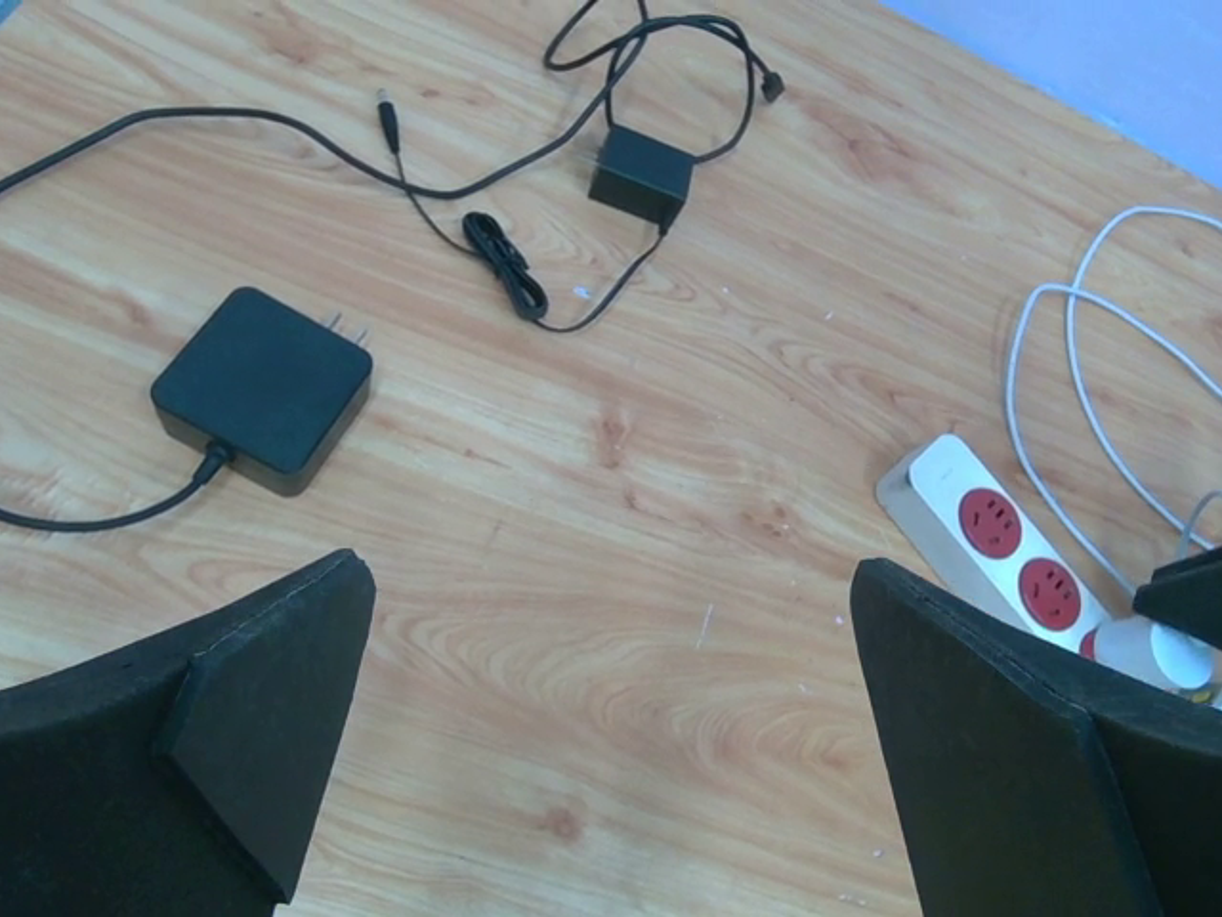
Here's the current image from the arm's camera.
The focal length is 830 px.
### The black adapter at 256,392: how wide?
About 6.6 cm

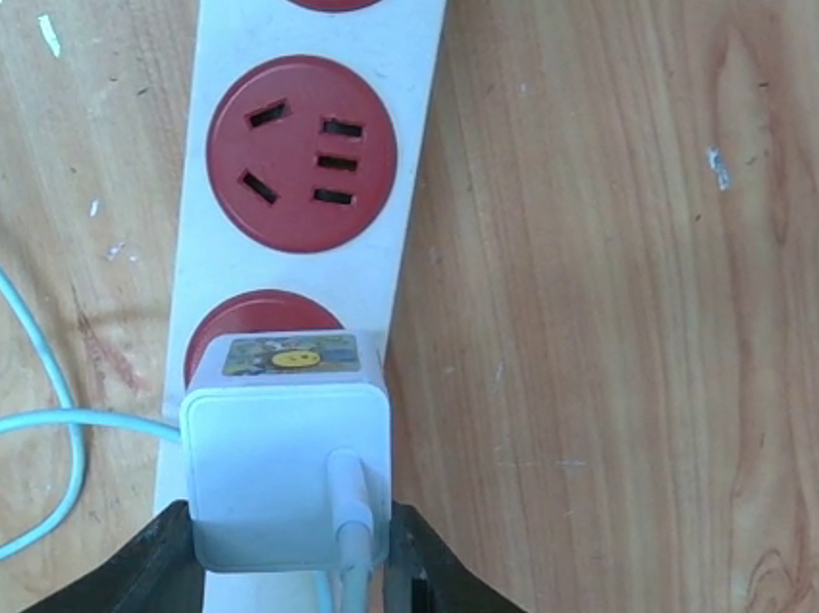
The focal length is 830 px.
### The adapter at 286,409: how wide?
About 3.1 cm

